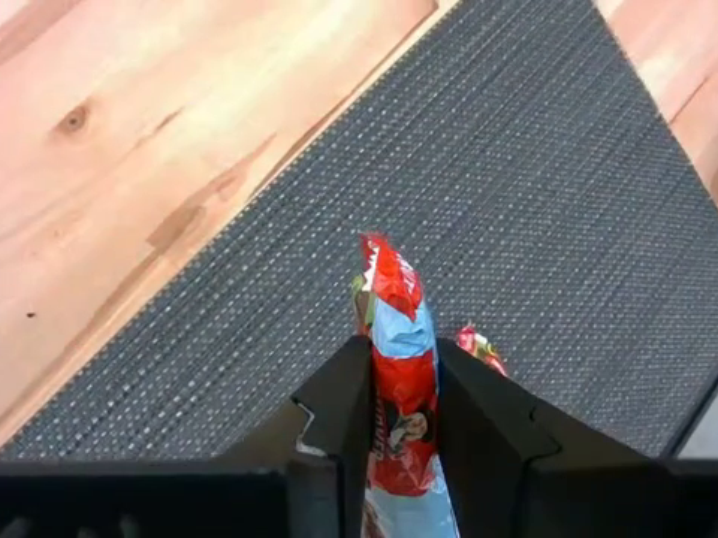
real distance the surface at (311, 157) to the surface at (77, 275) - 13.4 centimetres.
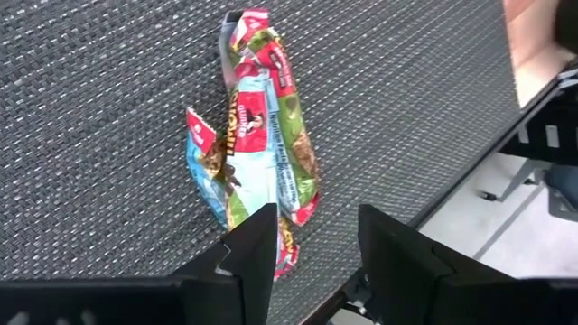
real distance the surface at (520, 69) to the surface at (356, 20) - 21.7 centimetres.
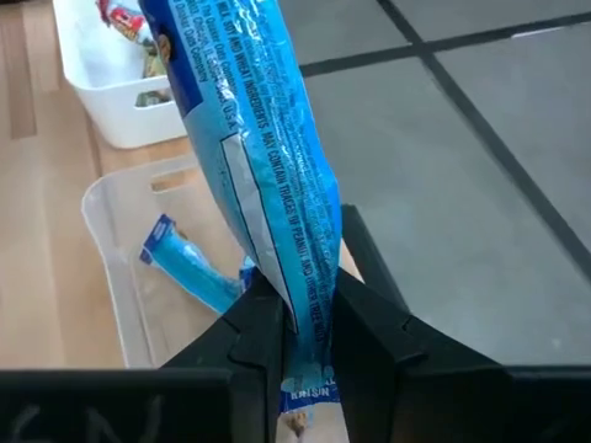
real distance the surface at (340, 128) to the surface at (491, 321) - 82.1 centimetres.
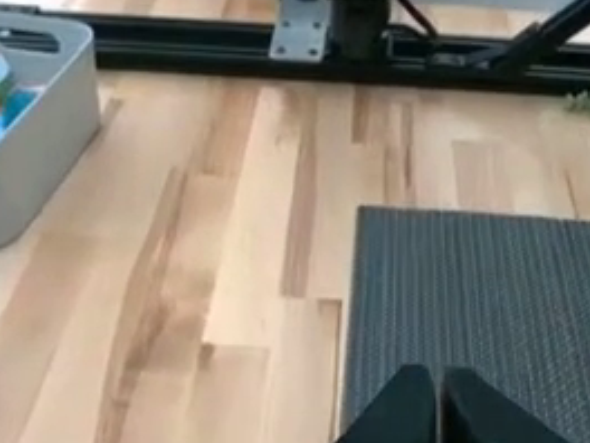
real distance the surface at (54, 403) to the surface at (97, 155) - 24.4 centimetres.
